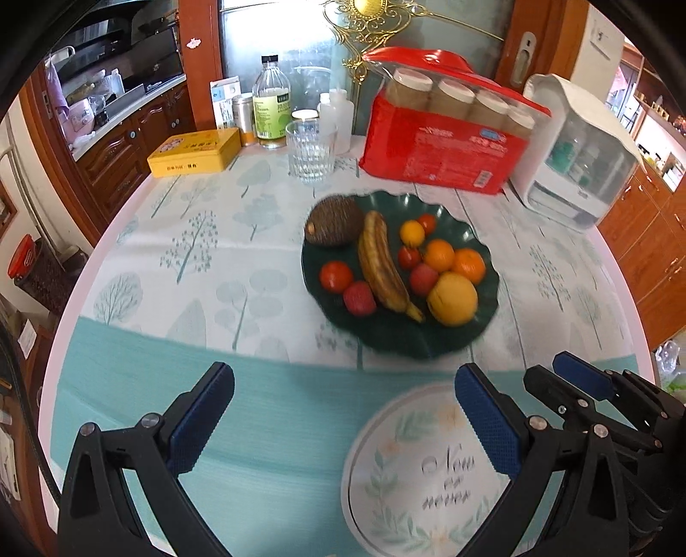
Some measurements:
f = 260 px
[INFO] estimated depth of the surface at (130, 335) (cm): 23.9
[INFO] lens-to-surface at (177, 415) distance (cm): 6.7
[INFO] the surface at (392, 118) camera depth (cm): 30.8
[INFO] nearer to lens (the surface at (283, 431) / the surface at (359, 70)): surface at (283, 431)
